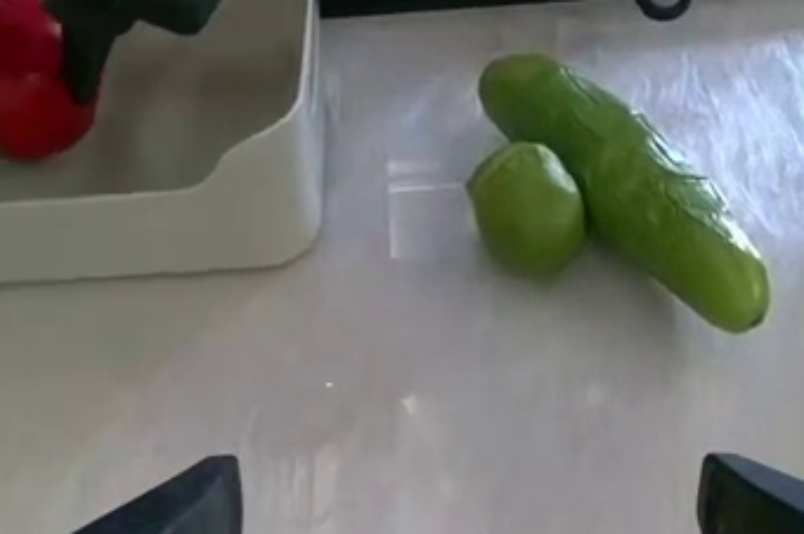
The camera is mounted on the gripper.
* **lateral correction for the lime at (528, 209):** Right by 35 mm.
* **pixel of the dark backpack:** Dark backpack not visible.
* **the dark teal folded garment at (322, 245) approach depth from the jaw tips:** No dark teal folded garment in view.
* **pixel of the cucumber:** (646, 199)
